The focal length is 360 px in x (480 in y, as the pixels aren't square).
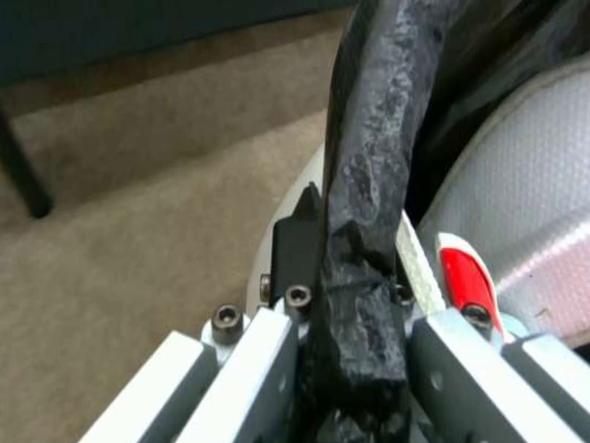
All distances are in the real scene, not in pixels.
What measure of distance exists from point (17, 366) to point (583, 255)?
476mm

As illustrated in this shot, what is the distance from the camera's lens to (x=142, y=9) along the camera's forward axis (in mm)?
287

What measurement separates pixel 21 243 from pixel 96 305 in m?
0.102

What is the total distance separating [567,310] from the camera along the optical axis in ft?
0.605

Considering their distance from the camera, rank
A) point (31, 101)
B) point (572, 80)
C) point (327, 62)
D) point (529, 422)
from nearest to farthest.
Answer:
point (529, 422) < point (572, 80) < point (31, 101) < point (327, 62)

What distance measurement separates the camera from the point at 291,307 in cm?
10.1

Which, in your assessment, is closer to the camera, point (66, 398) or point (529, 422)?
point (529, 422)

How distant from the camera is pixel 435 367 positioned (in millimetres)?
84

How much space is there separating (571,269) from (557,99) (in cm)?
6.3

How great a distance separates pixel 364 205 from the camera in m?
0.088

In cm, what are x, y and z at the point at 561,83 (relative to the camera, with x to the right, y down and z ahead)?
(13.0, -5.1, 17.4)

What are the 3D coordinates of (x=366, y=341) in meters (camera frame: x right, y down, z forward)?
(0.016, 0.020, 0.081)

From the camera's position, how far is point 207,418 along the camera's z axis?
0.214 ft

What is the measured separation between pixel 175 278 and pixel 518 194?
37.2 cm

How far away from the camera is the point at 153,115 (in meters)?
0.513

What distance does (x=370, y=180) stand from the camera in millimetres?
89

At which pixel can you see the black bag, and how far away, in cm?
(373, 168), 9.0 cm

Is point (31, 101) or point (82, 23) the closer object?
point (82, 23)
